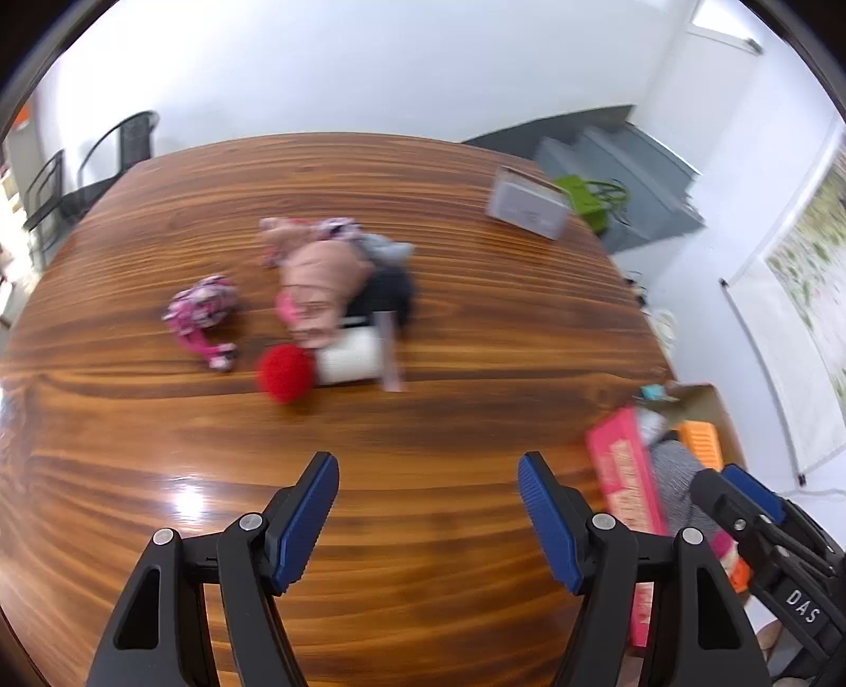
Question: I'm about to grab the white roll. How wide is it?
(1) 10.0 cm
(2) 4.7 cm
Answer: (2) 4.7 cm

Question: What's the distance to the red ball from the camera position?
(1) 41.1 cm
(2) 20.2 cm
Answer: (2) 20.2 cm

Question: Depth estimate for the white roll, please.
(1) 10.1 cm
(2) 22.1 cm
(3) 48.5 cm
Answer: (2) 22.1 cm

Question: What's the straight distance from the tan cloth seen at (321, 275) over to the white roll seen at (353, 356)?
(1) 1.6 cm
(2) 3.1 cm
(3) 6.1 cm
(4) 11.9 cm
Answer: (3) 6.1 cm

